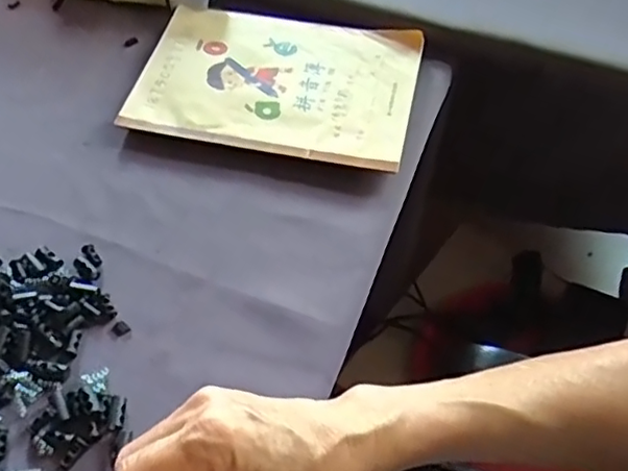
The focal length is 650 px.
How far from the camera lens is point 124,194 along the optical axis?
0.452 meters

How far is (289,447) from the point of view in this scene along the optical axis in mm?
284

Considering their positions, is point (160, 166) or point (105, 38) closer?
point (160, 166)

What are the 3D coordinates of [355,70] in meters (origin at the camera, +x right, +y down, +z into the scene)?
(0.032, -0.130, 0.514)

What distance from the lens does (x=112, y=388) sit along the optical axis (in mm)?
365

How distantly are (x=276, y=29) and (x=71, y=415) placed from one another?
0.343 m

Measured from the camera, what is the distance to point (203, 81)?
1.644 feet

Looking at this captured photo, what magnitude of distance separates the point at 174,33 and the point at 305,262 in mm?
240

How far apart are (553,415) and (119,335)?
0.243m

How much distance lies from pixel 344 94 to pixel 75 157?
8.10 inches

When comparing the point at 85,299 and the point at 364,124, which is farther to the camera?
the point at 364,124

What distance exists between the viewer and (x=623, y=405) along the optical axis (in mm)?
331

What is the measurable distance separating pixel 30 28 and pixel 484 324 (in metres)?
0.583

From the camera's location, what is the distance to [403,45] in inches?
20.69

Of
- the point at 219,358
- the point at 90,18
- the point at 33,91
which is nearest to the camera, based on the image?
the point at 219,358

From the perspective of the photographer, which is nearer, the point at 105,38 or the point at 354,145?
the point at 354,145

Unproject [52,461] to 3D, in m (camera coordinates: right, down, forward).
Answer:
(-0.138, 0.119, 0.340)

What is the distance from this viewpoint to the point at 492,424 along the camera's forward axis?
0.318 m

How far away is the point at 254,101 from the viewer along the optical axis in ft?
1.610

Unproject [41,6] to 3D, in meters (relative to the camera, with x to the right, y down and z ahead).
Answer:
(-0.248, -0.208, 0.580)

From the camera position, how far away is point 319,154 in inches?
18.16

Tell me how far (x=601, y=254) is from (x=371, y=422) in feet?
2.765

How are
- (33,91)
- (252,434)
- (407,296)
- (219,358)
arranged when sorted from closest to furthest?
(252,434) < (219,358) < (33,91) < (407,296)
